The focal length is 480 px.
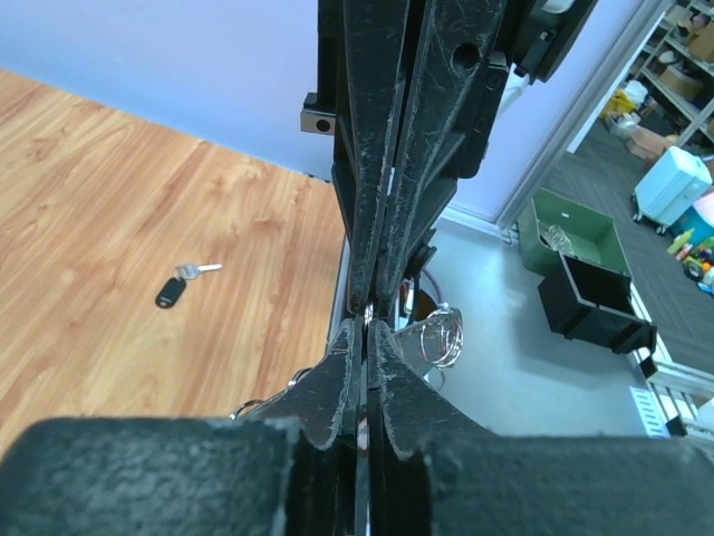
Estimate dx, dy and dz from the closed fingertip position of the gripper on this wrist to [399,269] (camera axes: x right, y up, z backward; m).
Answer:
(0.011, 0.018, -0.001)

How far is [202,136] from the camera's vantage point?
866mm

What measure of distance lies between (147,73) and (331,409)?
34.12 inches

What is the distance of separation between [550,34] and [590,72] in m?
0.330

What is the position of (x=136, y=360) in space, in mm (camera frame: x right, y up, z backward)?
(-220, -92, -485)

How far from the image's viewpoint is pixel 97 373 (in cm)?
46.1

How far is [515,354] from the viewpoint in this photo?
67.9 cm

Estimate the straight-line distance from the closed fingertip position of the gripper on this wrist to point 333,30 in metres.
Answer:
0.104

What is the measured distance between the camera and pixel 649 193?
3415mm

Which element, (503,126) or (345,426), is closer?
(345,426)

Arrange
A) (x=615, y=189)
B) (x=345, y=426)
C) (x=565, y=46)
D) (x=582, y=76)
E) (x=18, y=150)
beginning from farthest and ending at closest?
(x=615, y=189) > (x=582, y=76) > (x=18, y=150) > (x=565, y=46) > (x=345, y=426)

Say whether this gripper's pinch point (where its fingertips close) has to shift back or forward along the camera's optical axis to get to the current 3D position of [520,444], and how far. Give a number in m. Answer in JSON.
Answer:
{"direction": "back", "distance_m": 0.116}

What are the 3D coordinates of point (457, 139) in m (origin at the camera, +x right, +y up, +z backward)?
(0.037, 0.047, -0.175)

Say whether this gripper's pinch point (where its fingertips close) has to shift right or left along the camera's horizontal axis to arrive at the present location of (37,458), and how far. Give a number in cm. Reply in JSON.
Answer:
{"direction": "left", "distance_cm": 2.4}

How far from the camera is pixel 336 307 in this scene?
0.630 metres

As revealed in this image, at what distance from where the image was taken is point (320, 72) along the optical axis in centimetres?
19.1

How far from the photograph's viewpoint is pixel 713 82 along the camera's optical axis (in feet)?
14.899

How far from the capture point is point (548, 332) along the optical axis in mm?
740

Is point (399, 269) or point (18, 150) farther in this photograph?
point (18, 150)

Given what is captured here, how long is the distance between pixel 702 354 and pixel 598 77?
2.311 meters

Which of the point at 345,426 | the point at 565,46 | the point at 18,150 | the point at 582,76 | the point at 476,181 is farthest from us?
the point at 476,181

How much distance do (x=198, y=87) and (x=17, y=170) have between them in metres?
0.313

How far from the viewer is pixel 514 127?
80.9 centimetres

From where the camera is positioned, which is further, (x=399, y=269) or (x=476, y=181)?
(x=476, y=181)

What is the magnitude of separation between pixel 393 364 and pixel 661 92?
619.2 cm

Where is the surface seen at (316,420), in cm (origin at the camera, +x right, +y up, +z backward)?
(-0.7, -2.5, -7.8)

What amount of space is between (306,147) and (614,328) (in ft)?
1.938
